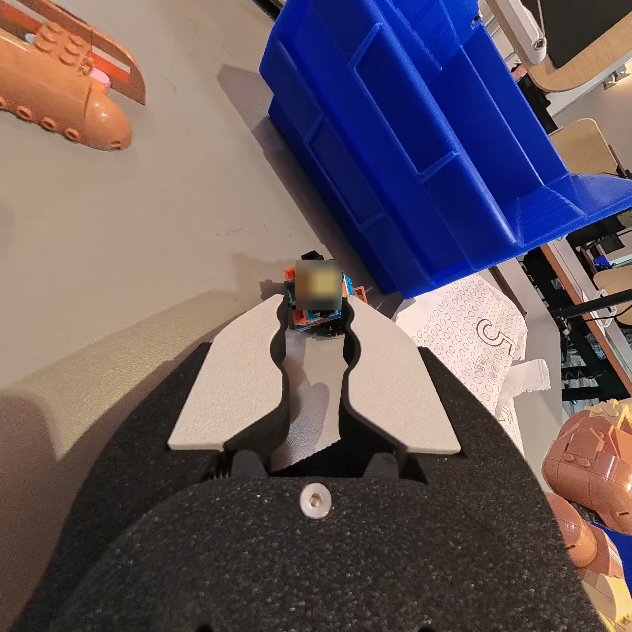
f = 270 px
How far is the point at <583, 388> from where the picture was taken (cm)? Its depth is about 182.7 centimetres.
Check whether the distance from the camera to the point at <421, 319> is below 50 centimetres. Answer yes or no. yes
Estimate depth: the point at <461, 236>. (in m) Around 0.155 metres.
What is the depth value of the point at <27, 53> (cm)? I'd estimate 10.8 centimetres.
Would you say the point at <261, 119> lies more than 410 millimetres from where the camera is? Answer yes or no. no
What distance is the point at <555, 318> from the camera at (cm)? The point at <555, 318> sits about 56.8 centimetres away.
